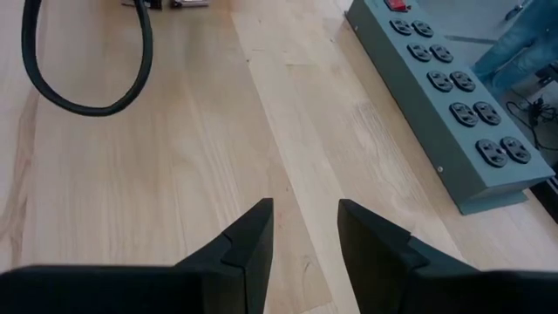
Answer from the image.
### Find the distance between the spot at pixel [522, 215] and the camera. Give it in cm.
30.8

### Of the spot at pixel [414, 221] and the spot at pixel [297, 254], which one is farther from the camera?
spot at pixel [414, 221]

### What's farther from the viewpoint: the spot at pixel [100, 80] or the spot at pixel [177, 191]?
spot at pixel [100, 80]

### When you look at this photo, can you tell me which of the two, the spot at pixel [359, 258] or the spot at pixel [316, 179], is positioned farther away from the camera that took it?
spot at pixel [316, 179]

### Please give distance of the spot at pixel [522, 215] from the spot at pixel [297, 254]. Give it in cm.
26.9

